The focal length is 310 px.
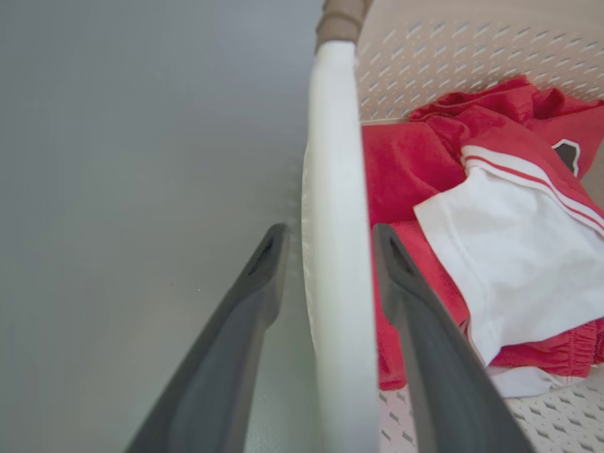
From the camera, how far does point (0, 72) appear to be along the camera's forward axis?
0.177 m

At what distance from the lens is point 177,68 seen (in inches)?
7.90

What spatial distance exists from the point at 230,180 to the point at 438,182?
13.0cm

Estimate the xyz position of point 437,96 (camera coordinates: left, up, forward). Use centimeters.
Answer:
(-8.1, 7.8, 17.8)

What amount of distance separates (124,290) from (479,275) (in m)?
0.204

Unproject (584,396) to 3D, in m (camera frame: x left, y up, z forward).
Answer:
(-0.166, -0.101, 0.167)

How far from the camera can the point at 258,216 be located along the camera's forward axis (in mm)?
211

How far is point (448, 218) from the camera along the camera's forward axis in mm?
148

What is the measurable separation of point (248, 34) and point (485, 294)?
0.220 meters

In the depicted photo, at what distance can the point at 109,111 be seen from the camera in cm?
19.2

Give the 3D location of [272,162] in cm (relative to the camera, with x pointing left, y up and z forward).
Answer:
(2.1, 4.4, 21.3)

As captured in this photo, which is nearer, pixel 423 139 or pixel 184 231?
pixel 423 139

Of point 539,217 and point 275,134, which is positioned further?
point 275,134

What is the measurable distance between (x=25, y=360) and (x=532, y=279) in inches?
11.24

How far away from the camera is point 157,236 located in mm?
200

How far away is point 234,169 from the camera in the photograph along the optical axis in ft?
0.686

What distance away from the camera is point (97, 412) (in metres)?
0.189

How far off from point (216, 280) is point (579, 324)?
21.6 cm

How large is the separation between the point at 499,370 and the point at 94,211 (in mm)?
261

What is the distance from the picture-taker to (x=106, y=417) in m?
0.190
